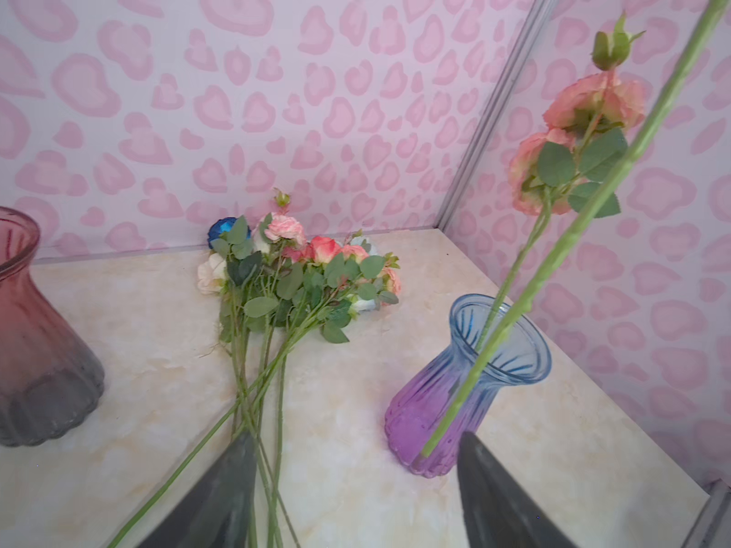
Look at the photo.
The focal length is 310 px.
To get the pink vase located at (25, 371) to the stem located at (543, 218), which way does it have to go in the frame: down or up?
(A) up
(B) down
(A) up
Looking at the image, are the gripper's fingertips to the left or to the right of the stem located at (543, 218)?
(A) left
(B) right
(A) left
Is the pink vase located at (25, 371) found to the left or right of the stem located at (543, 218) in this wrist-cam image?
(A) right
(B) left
(B) left
